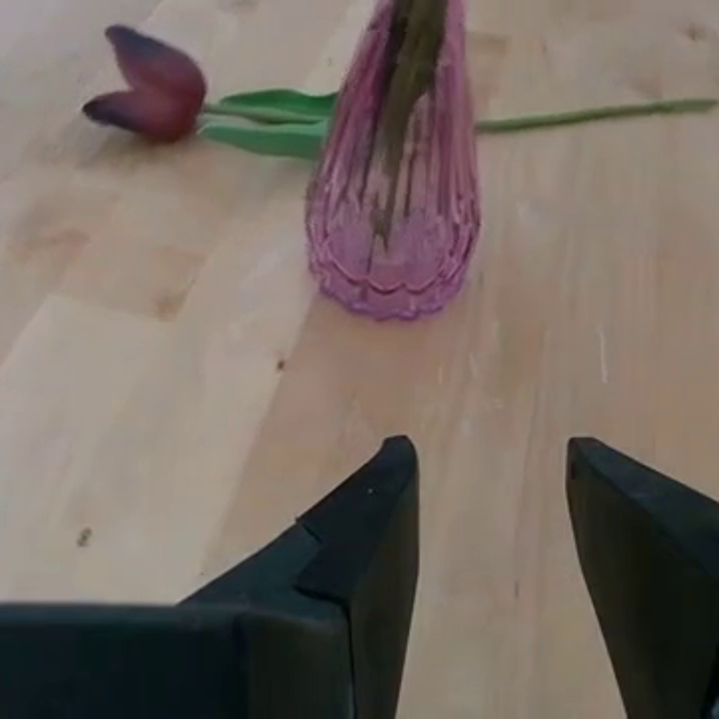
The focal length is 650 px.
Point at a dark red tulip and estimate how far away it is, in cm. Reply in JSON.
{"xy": [154, 108], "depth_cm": 28.2}
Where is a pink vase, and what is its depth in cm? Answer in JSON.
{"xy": [390, 270], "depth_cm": 23.6}
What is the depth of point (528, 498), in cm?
22.3
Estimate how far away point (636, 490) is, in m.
0.083
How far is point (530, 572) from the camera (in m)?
0.209
